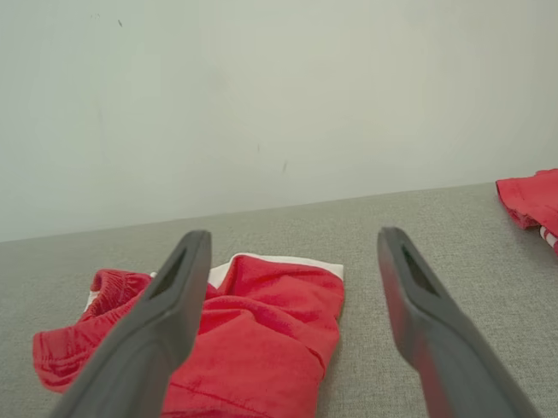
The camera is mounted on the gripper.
(1) Compare the surface at [49, 240] with the surface at [504, 291]: which one is closer to the camera?
1: the surface at [504, 291] 2: the surface at [49, 240]
Solution: 1
(2) Next: the surface at [419, 338] or the surface at [309, 120], which is closer to the camera?
1: the surface at [309, 120] 2: the surface at [419, 338]
Solution: 2
(3) What depth would a depth sensor at the camera report for the surface at [103, 120]?
1: 413 millimetres 2: 684 millimetres 3: 250 millimetres 4: 1130 millimetres
Solution: 2
(4) what depth is the surface at [249, 302] at
1: 245 millimetres 2: 425 millimetres
Solution: 1
(5) please estimate depth for the surface at [186, 215]
1: 184 millimetres 2: 723 millimetres 3: 365 millimetres 4: 1430 millimetres
Solution: 2
(6) Taking depth into account, what's the distance between the surface at [49, 240] and the surface at [103, 120]?
1: 124 millimetres 2: 220 millimetres
Solution: 2
(7) how far the surface at [504, 291] from the surface at [419, 338]
1: 240 millimetres 2: 522 millimetres 3: 110 millimetres
Solution: 1
(8) need distance the surface at [249, 302] to the surface at [309, 120]
1: 425 millimetres 2: 265 millimetres 3: 682 millimetres
Solution: 1
